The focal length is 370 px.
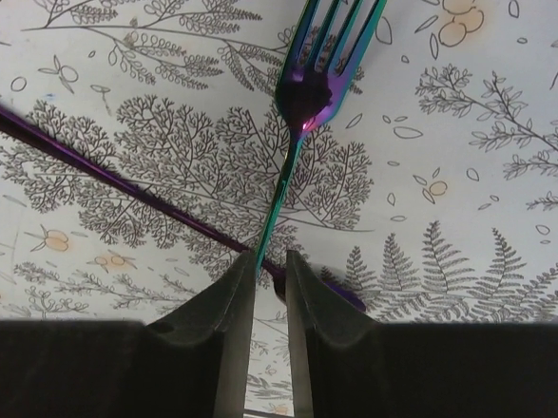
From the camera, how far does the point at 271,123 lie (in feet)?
0.456

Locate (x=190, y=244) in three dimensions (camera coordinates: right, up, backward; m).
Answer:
(-0.043, -0.017, -0.182)

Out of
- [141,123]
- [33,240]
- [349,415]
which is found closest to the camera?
[349,415]

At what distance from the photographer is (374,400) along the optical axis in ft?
0.101

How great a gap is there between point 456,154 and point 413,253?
5.7 centimetres

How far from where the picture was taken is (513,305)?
0.209m

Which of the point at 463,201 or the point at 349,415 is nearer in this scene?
the point at 349,415

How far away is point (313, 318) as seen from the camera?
3.13 inches

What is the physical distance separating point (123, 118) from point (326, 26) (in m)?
0.080

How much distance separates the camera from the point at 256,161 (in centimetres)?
15.0

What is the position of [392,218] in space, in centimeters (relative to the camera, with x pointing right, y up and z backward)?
(5.1, -0.4, -16.9)

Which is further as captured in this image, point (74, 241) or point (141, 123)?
point (74, 241)

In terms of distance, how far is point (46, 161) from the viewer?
152 mm

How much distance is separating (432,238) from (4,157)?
191mm

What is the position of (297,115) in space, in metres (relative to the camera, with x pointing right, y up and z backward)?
(0.006, 0.033, -0.131)

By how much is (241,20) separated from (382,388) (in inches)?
4.53

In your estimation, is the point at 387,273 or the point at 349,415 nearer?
the point at 349,415

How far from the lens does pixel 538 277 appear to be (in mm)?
194

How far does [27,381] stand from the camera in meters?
0.030

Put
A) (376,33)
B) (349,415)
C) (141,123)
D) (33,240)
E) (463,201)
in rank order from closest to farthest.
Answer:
1. (349,415)
2. (376,33)
3. (141,123)
4. (463,201)
5. (33,240)

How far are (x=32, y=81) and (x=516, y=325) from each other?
155 mm

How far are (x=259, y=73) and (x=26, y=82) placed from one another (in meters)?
0.083

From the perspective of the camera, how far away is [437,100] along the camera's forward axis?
13.2 centimetres
